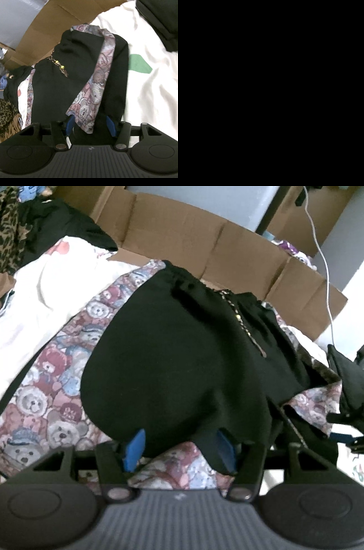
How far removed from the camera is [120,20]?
0.796 feet

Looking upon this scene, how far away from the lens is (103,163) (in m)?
0.04

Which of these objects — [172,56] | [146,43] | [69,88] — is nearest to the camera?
[172,56]

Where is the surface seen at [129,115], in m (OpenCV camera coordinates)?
(0.069, 0.045, 0.161)

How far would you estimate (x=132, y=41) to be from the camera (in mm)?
194

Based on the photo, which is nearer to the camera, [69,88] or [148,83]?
[148,83]

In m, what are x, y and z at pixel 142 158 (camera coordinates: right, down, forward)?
(0.030, 0.039, 0.041)

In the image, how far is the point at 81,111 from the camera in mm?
200

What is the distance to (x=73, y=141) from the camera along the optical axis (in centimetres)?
20.5

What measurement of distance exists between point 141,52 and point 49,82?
310 mm

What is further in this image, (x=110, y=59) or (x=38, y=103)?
(x=38, y=103)

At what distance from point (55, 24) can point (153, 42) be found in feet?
1.53

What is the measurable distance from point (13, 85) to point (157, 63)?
2.694ft

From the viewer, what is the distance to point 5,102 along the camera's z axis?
0.54 m

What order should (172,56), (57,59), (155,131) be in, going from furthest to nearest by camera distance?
1. (57,59)
2. (172,56)
3. (155,131)

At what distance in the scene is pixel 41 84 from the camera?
39.8 centimetres

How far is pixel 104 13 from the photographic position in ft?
0.95

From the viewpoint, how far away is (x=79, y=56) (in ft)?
0.98

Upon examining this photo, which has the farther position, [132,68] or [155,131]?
[132,68]

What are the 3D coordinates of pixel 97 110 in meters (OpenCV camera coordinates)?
(0.014, 0.037, 0.172)

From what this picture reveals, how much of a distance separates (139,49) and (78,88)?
0.561ft

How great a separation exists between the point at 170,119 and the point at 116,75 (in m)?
0.13

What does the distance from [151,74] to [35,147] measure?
0.19 meters
